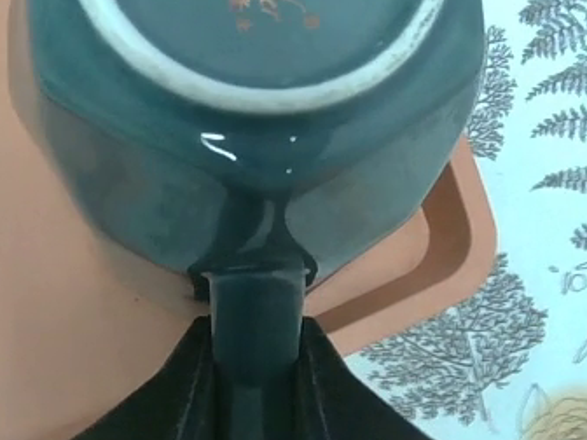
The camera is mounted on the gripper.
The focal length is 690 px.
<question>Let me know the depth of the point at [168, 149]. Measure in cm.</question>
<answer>8.2 cm</answer>
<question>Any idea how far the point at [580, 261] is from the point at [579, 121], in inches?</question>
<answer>1.9 in</answer>
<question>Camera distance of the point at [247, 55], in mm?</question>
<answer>81 mm</answer>
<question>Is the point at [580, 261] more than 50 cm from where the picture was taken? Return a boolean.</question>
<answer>False</answer>
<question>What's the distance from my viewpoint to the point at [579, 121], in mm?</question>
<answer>241 mm</answer>
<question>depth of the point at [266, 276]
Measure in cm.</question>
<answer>10.6 cm</answer>
